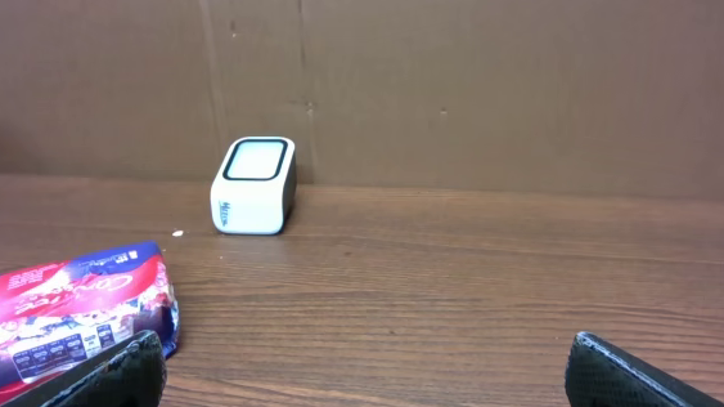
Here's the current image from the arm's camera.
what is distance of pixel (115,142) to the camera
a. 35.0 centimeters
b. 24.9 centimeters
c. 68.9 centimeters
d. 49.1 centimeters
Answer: c. 68.9 centimeters
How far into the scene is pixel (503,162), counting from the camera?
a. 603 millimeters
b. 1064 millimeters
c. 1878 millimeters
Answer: a. 603 millimeters
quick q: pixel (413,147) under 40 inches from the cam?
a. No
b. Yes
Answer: b. Yes
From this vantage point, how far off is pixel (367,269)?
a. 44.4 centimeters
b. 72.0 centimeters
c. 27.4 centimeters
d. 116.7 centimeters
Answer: a. 44.4 centimeters
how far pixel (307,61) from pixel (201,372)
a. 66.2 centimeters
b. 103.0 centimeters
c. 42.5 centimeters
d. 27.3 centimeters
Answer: c. 42.5 centimeters
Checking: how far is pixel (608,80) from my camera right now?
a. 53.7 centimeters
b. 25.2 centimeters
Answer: a. 53.7 centimeters
